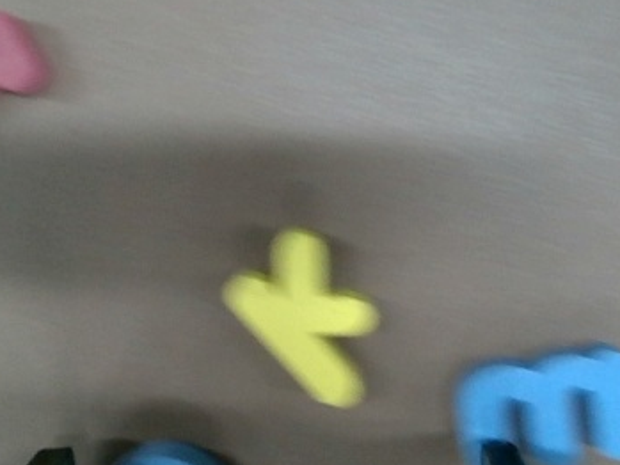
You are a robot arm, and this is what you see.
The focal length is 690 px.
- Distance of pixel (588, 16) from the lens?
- 13.6 cm
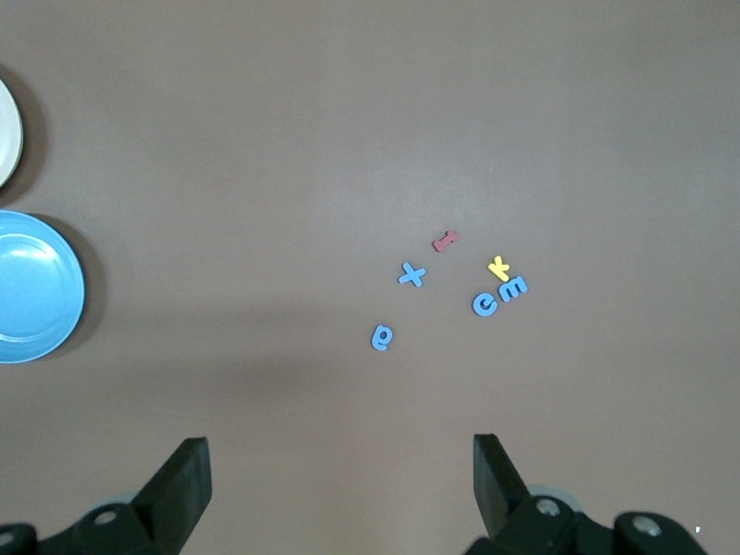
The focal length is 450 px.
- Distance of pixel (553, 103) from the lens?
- 60.0 cm
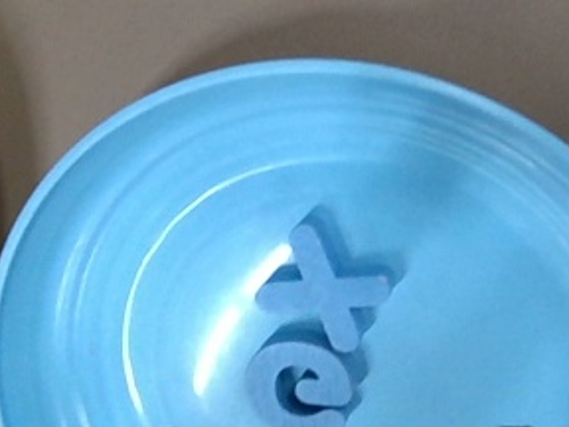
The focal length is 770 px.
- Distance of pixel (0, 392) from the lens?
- 22.2 cm
